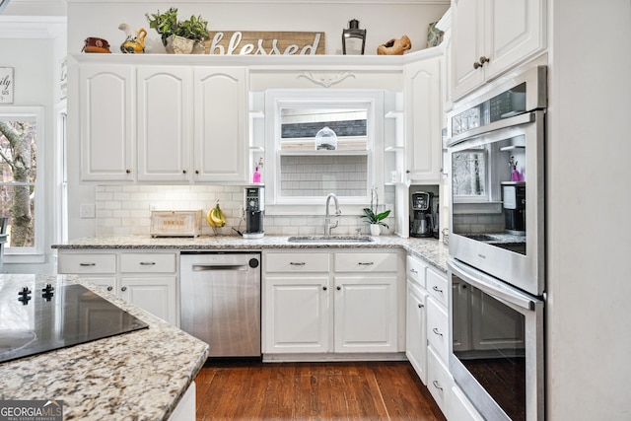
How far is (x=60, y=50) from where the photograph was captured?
4355mm

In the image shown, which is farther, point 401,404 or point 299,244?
point 299,244

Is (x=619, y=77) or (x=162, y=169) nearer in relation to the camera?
(x=619, y=77)

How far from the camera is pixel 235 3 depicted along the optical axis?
3.46m

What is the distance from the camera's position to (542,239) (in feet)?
3.95

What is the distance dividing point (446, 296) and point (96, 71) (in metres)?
3.01

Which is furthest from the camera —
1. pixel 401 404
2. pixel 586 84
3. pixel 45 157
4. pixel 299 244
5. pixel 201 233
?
pixel 45 157

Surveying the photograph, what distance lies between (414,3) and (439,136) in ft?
4.27

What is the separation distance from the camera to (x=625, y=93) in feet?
3.87

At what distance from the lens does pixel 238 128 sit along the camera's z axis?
314 cm

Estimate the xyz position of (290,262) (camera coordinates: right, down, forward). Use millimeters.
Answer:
(-181, 375, 2904)

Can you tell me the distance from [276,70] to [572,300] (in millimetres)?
2683

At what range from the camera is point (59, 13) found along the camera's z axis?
3.82 m

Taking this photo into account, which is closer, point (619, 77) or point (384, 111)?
point (619, 77)

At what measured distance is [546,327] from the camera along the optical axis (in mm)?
1218

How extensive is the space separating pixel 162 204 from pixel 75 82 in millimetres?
1170

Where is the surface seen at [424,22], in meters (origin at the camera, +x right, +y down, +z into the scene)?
(0.94, -1.62, 3.49)

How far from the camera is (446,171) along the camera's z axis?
2895 mm

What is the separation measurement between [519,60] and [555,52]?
6.1 inches

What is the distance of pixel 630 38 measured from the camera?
3.88ft

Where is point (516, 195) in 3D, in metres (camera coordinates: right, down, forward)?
(0.66, -0.05, 1.32)

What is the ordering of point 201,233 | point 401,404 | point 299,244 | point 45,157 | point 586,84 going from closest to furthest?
point 586,84 < point 401,404 < point 299,244 < point 201,233 < point 45,157

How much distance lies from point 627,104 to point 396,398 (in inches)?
78.1
